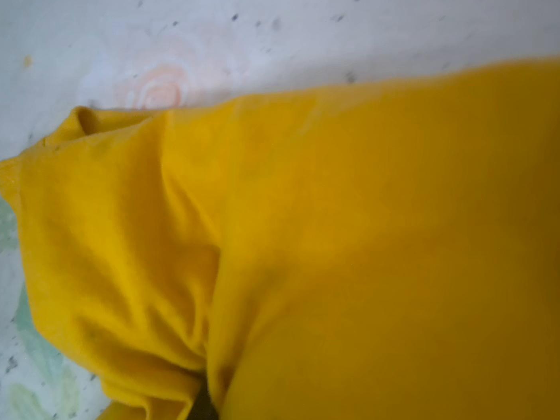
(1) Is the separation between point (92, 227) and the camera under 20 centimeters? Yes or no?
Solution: Yes
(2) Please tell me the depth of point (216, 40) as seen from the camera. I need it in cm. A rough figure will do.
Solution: Relative to the camera, point (216, 40) sits at a depth of 12 centimeters.
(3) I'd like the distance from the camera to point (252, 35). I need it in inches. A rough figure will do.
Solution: In camera coordinates, point (252, 35) has a depth of 5 inches.
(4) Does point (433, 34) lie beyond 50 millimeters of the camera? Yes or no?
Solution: Yes
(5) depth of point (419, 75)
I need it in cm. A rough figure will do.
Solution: Point (419, 75) appears at a camera distance of 11 centimeters.
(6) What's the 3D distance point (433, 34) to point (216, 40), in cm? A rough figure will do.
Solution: The straight-line distance between point (433, 34) and point (216, 40) is 9 centimeters.
